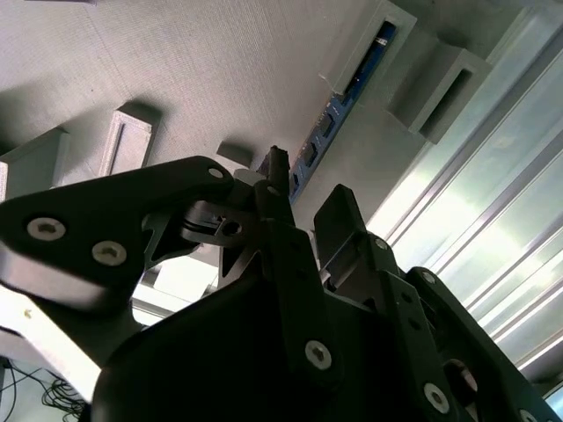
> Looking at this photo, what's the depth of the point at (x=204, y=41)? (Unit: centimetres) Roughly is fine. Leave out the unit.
15
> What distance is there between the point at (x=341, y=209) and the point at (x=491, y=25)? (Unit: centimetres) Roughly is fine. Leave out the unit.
10
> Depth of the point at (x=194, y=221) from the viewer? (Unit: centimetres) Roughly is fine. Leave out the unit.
11
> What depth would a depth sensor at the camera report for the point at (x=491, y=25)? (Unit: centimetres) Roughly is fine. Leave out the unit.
15
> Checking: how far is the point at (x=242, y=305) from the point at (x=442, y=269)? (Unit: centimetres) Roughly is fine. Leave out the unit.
18
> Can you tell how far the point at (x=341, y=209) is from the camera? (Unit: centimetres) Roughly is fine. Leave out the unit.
14
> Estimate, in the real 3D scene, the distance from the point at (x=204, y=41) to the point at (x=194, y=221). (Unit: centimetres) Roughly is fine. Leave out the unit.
8
